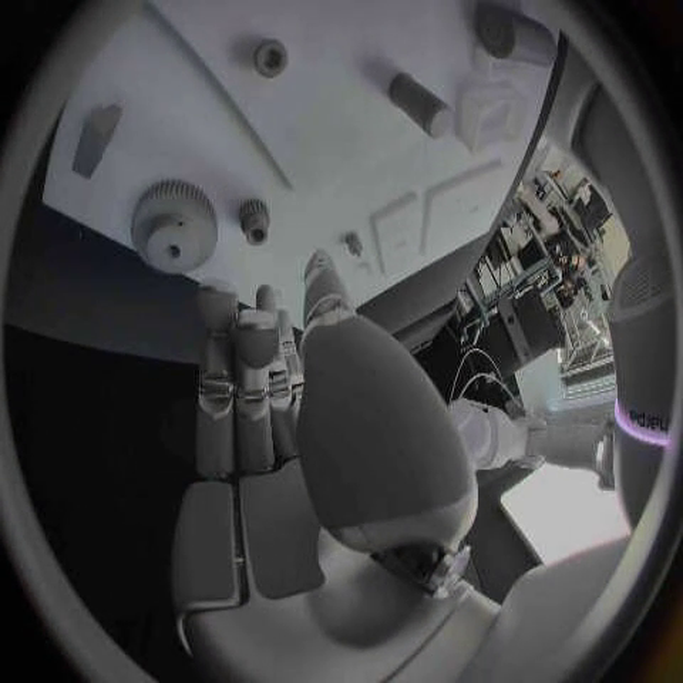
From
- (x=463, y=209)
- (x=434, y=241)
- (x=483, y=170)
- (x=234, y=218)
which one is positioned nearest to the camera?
(x=234, y=218)

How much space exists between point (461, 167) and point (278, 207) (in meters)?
0.174

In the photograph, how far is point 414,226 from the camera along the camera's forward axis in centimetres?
19.5

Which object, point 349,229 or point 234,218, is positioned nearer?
point 234,218

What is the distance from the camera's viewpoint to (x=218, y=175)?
8.6 centimetres

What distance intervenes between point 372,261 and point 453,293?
1.497ft

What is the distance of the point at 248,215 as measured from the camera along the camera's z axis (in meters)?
0.107

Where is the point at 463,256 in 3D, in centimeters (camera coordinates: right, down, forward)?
(26.3, -13.8, 33.4)

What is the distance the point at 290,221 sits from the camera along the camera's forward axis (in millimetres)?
142

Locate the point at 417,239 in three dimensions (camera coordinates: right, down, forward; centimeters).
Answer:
(10.4, -10.2, 22.0)

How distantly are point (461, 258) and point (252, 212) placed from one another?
1.301ft

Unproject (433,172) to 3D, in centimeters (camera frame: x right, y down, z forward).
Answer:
(8.8, -12.2, 13.6)

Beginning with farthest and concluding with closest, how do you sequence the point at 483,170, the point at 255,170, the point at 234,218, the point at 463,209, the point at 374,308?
the point at 374,308
the point at 463,209
the point at 483,170
the point at 234,218
the point at 255,170

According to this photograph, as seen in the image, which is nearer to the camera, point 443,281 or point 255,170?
point 255,170

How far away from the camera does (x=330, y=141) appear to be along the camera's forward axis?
0.088 metres

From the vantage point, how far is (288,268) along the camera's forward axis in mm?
188

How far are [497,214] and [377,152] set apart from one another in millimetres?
273

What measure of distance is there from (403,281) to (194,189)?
1.053 feet

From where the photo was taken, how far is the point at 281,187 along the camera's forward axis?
0.370ft

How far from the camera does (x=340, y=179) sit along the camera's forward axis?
4.53 inches

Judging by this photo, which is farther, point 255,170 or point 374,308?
point 374,308

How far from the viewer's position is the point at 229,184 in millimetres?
94
